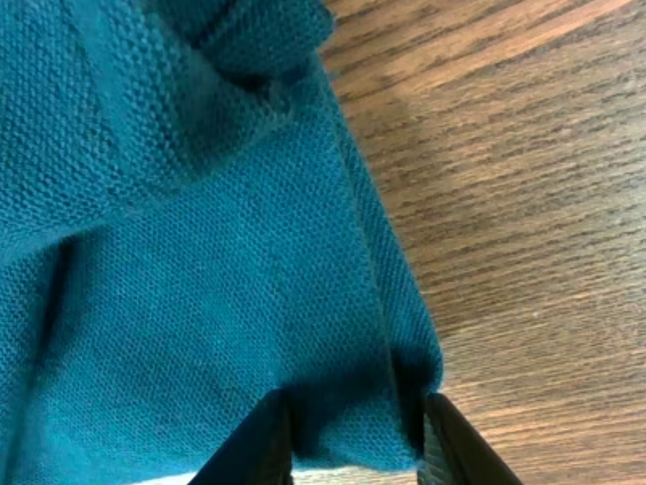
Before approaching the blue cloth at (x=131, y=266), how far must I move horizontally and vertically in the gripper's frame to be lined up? Left 4.5 cm / up 2.1 cm.
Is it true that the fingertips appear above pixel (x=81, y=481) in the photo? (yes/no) Yes.
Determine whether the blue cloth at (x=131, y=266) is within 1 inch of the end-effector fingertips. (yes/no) No.
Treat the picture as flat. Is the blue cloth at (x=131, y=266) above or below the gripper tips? Above.
